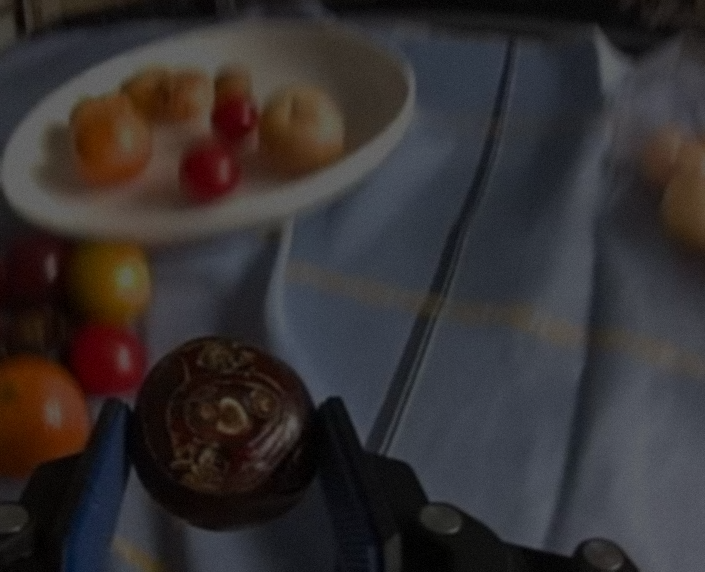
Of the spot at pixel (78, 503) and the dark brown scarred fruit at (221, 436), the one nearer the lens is the spot at pixel (78, 503).
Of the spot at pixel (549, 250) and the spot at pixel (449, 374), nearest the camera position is the spot at pixel (449, 374).
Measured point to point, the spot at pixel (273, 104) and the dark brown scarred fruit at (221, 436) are 21 centimeters apart.
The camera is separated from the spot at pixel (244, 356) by 12 centimeters.
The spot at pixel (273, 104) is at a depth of 28 centimeters.
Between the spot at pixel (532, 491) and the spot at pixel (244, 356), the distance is 12 centimeters.
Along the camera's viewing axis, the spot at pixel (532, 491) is 17 centimeters out.
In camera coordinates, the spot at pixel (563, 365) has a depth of 21 centimeters.
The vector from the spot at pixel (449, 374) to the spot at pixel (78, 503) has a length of 16 centimeters.
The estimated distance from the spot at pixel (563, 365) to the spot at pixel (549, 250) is 6 centimeters.
